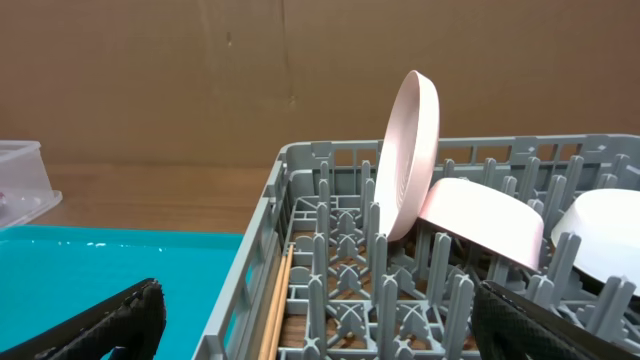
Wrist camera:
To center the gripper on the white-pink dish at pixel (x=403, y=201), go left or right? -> right
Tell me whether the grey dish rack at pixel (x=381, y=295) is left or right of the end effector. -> right
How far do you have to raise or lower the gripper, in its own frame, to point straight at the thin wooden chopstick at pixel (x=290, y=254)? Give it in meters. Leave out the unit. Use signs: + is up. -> -0.160
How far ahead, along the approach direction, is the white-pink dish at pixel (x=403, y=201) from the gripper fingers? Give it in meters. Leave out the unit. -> 0.178
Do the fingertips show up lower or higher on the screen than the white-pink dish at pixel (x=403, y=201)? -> lower
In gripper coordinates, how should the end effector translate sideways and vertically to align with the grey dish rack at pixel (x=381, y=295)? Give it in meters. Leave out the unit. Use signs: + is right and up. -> (0.046, -0.102)
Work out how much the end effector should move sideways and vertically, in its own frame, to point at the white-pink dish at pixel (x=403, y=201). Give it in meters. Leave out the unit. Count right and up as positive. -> (0.074, -0.065)
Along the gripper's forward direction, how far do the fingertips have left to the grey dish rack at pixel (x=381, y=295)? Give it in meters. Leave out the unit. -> 0.105
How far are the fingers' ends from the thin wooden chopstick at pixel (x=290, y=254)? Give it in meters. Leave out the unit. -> 0.279
